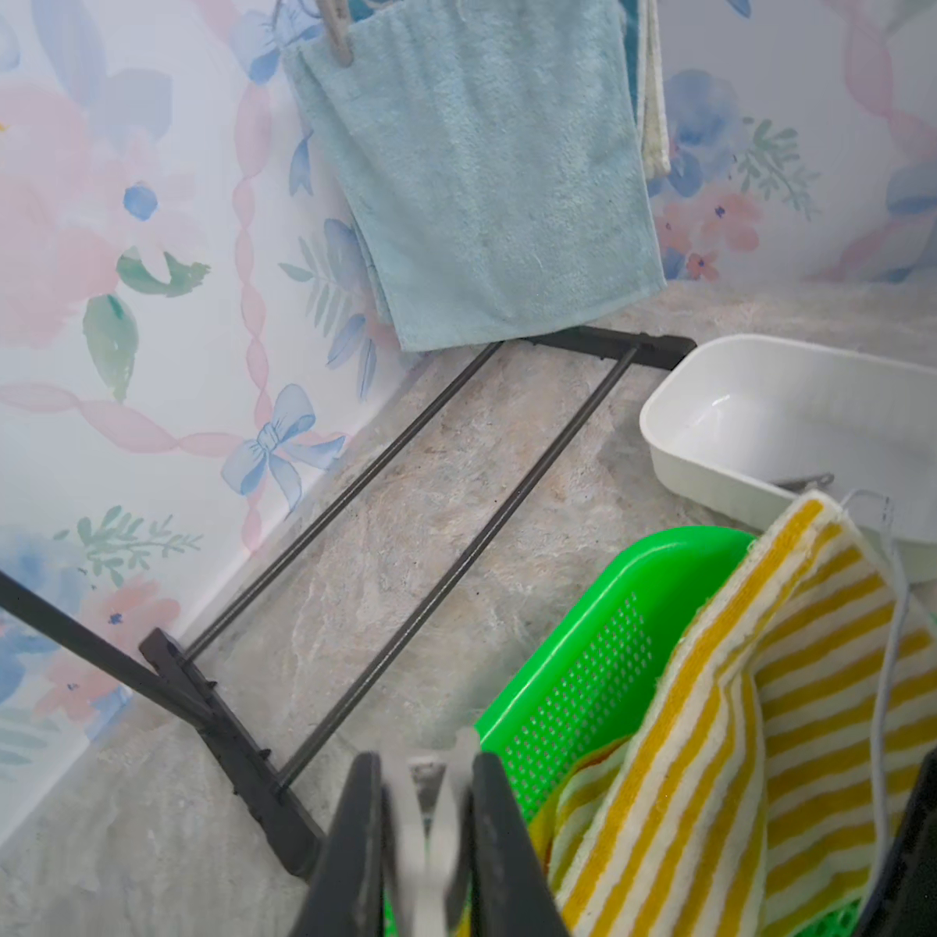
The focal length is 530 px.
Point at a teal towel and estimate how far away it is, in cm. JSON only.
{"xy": [473, 125], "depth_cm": 45.0}
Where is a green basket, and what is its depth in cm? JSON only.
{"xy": [577, 697], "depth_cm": 33.3}
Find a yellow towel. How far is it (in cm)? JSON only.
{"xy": [707, 828], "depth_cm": 26.1}
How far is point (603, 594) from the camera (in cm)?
33.3
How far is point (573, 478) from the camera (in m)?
0.539
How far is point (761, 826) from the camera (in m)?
0.273
